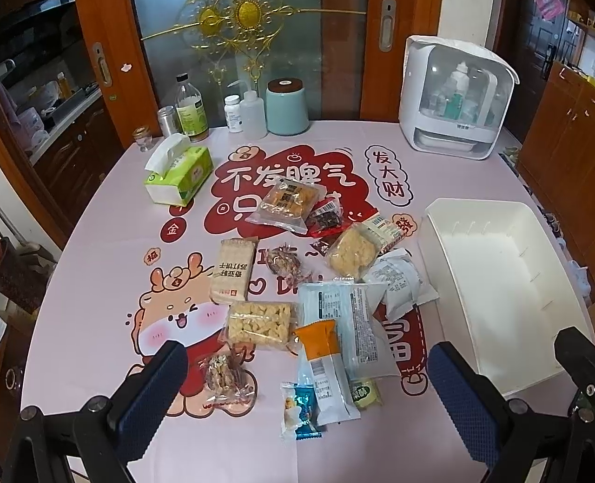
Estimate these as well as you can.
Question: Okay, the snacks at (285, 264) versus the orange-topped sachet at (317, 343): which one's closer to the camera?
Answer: orange-topped sachet

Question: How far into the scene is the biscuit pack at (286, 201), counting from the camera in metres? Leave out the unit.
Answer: 0.492

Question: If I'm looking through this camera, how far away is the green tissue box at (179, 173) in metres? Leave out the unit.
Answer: 0.523

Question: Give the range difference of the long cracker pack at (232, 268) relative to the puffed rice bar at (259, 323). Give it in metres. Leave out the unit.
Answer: 0.075

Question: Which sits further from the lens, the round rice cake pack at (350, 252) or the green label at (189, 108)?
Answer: green label

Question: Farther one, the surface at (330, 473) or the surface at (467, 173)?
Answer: surface at (467, 173)

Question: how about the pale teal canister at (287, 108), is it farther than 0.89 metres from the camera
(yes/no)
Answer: No.

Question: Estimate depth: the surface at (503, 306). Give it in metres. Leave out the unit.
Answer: 0.381

